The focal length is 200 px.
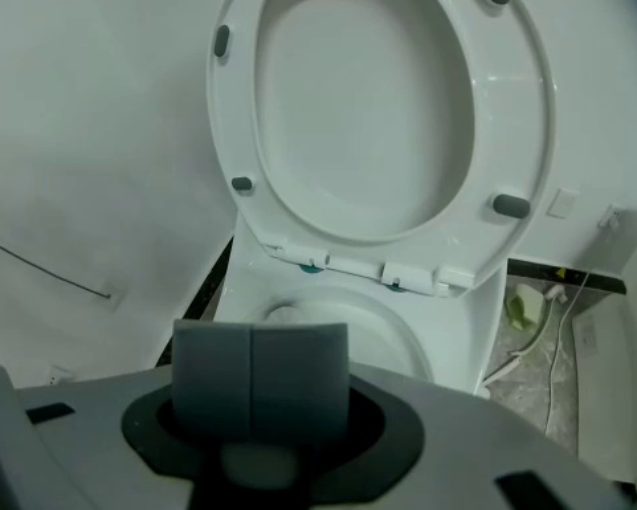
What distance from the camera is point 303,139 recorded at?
226 millimetres

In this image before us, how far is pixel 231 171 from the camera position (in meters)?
0.262

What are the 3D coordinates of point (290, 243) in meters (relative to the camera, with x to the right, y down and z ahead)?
(-0.045, -0.020, 0.326)

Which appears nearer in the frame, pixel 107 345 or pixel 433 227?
pixel 433 227

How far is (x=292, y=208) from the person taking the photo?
26.3cm

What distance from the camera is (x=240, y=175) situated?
263 mm

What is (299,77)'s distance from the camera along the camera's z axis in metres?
0.180

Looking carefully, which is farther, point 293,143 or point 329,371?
point 293,143

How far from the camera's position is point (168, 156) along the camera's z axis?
532 millimetres

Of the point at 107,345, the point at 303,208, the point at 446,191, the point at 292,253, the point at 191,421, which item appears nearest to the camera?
the point at 191,421

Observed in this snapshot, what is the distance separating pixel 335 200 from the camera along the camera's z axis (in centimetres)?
26.5

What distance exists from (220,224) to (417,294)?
822 millimetres

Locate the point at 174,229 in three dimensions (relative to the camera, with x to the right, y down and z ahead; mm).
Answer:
(-520, -96, 604)

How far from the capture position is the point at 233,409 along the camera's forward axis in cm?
6.1

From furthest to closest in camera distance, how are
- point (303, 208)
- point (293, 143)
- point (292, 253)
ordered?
point (292, 253), point (303, 208), point (293, 143)

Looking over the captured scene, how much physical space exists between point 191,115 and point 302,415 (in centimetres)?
81.7

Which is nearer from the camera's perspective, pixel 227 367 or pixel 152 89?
pixel 227 367

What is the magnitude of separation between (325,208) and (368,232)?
66mm

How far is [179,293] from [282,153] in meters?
0.705

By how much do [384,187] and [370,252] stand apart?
0.089 m

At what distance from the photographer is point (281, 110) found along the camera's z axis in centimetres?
20.7

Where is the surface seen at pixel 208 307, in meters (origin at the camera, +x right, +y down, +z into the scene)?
(-0.488, 0.242, 0.789)

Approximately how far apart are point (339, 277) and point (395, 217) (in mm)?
132
